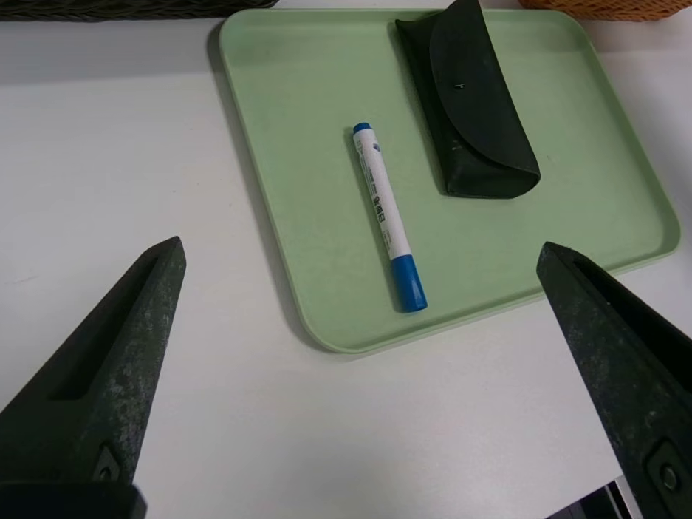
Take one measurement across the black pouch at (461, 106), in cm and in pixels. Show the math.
Physical size: about 6.8 cm
Endpoints: (426, 118), (508, 91)
Size in the image = sqrt((508 - 426)^2 + (118 - 91)^2) = 86 px
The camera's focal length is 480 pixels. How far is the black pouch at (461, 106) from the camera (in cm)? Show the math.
Distance from the camera = focal length * physical size / size in the image = 480 * 6.8 / 86 = 38.0 cm
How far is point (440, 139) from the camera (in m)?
0.373
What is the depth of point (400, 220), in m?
0.338
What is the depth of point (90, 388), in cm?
7.4
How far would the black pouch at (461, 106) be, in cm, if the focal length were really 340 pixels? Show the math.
Distance from the camera = focal length * physical size / size in the image = 340 * 6.8 / 86 = 26.9 cm
